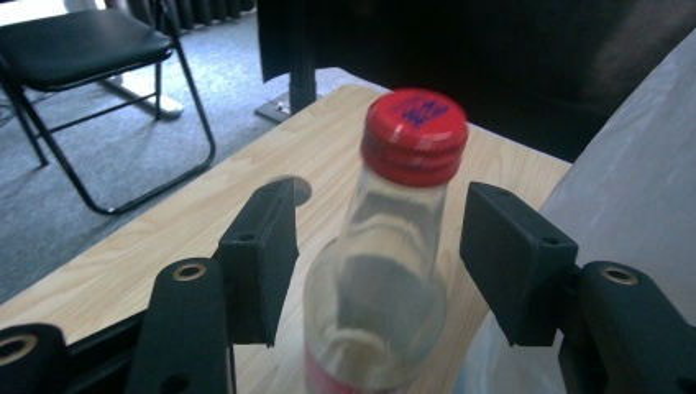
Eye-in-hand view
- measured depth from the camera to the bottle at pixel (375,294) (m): 0.124
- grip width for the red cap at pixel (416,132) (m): 0.026
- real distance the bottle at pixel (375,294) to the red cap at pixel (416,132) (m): 0.062
